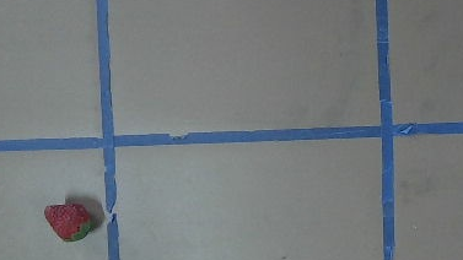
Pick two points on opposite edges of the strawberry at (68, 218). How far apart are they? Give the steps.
Actual span ~ 3.1 cm
Opposite edges: (68, 204), (68, 240)
Apparent span = 240 - 204 = 36 px
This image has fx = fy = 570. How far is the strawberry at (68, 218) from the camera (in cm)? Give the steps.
Depth = focal length * actual span / apparent span = 570 * 3.1 / 36 = 49.1 cm
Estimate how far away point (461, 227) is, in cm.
49.5
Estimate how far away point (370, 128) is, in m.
0.492
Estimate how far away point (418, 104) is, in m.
0.490
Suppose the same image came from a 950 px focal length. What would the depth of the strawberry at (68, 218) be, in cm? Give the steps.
Depth = focal length * actual span / apparent span = 950 * 3.1 / 36 = 81.8 cm
